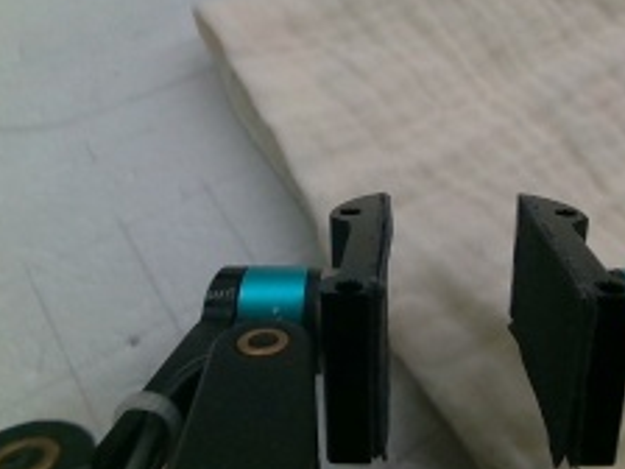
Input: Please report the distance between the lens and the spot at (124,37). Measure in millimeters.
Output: ~163 mm
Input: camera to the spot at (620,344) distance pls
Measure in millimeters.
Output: ~68 mm
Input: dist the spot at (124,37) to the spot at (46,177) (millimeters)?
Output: ~45 mm
